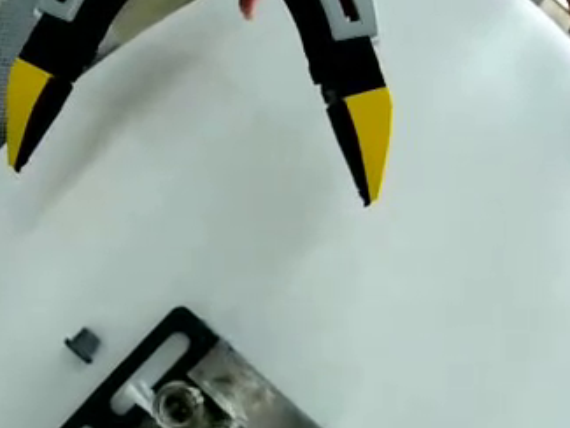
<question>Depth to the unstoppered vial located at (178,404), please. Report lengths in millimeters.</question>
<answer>128 mm</answer>
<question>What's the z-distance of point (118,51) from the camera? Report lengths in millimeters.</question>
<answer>250 mm</answer>
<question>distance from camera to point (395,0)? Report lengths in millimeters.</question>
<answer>333 mm</answer>
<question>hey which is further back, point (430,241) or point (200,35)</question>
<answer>point (200,35)</answer>
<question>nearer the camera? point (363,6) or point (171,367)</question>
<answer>point (363,6)</answer>
